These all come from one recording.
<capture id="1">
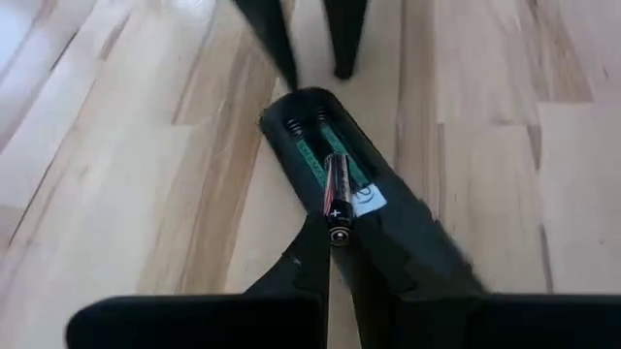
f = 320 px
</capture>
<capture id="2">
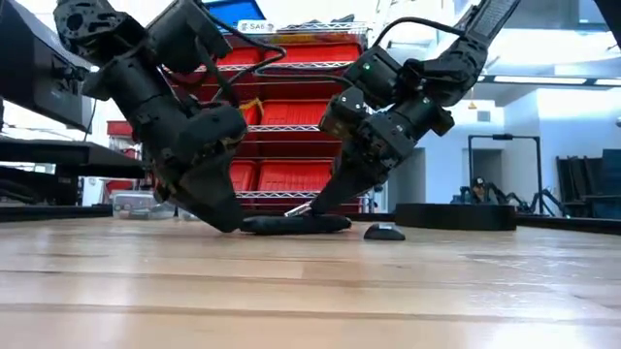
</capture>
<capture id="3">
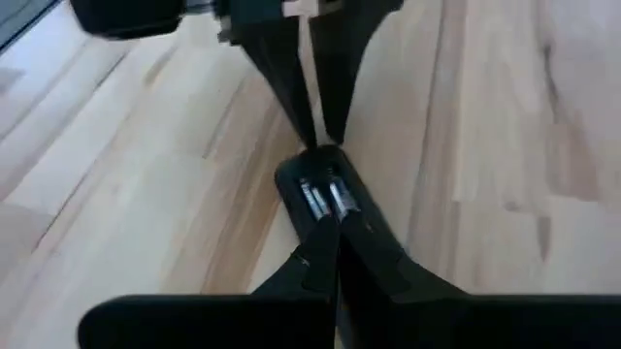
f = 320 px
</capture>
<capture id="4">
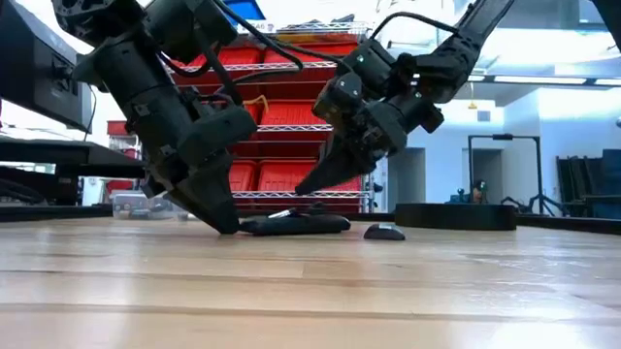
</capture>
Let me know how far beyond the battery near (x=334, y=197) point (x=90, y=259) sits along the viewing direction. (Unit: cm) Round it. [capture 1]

5 cm

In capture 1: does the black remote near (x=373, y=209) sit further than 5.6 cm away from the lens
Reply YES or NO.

YES

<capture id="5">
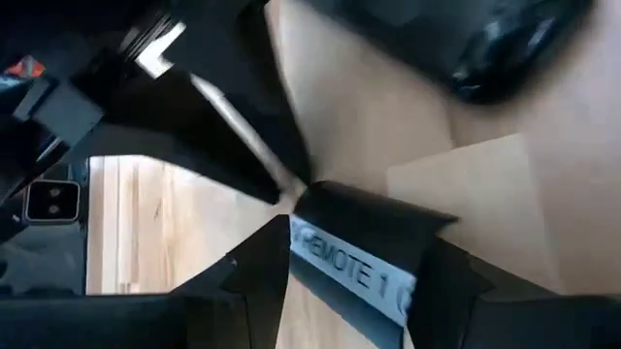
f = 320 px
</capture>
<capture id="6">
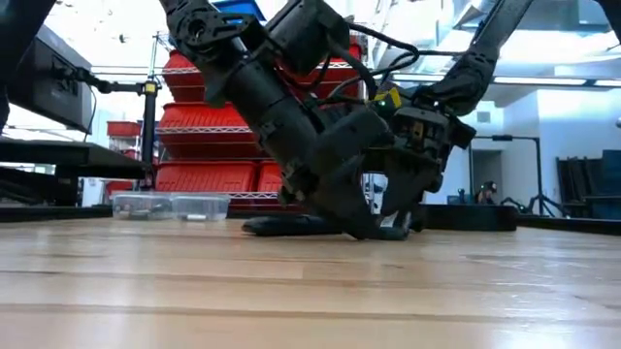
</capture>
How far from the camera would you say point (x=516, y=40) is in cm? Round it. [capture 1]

17 cm

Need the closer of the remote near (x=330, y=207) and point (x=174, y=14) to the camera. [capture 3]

point (x=174, y=14)

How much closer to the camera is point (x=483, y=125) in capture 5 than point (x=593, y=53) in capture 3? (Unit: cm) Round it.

12 cm

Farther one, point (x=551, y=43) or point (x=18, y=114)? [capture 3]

point (x=18, y=114)

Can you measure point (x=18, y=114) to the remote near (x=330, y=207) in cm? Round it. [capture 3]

27 cm

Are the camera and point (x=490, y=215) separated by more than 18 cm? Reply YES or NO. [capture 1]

NO

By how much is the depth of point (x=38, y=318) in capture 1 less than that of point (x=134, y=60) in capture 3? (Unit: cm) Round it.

12 cm

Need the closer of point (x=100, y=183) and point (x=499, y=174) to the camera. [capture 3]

point (x=499, y=174)

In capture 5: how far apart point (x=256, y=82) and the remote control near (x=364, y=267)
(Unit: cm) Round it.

6 cm

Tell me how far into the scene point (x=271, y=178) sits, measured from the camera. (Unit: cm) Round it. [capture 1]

16 cm

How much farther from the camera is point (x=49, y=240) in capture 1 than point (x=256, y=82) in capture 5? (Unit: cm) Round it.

7 cm

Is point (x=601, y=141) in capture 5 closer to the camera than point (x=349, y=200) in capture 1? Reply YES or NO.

YES

